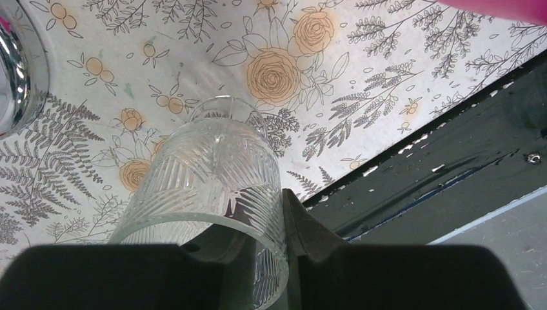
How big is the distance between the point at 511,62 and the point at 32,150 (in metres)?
0.382

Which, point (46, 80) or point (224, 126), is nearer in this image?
point (224, 126)

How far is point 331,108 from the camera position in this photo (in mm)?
215

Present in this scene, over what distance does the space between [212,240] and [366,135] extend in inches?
7.07

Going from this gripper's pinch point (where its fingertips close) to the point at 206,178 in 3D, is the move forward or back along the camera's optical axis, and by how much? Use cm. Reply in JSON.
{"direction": "back", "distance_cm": 4.7}

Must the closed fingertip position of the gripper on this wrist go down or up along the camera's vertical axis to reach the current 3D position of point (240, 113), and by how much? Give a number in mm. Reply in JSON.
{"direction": "up", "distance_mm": 51}

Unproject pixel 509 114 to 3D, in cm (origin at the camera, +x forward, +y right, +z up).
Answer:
(21.8, 18.6, 3.4)

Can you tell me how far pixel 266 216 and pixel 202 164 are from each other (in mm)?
32

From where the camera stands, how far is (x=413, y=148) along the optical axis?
0.233m

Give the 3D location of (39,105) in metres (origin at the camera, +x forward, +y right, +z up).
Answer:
(0.206, -0.177, 0.039)

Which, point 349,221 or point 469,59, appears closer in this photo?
point 469,59

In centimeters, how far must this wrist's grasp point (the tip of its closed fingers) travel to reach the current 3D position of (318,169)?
10.3

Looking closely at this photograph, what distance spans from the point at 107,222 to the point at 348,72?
0.863ft

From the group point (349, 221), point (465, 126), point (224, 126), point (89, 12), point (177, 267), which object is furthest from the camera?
point (349, 221)

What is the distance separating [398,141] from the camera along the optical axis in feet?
0.755

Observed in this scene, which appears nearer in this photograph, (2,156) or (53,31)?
(53,31)

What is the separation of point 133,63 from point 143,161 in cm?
8.2

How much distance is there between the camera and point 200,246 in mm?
74

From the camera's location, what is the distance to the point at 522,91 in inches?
8.20

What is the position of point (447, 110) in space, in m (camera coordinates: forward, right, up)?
(0.217, 0.137, 0.038)

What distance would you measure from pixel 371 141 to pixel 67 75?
23.8 centimetres

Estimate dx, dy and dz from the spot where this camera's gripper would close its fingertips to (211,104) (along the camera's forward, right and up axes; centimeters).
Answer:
(6.0, -4.6, 5.9)

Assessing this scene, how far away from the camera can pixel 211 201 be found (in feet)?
0.310

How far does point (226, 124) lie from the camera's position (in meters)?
0.136

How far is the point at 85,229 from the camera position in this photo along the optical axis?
0.277 m

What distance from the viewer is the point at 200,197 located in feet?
0.311

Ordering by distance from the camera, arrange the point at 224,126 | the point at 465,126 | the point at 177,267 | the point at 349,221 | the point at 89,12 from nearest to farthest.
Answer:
the point at 177,267
the point at 224,126
the point at 89,12
the point at 465,126
the point at 349,221
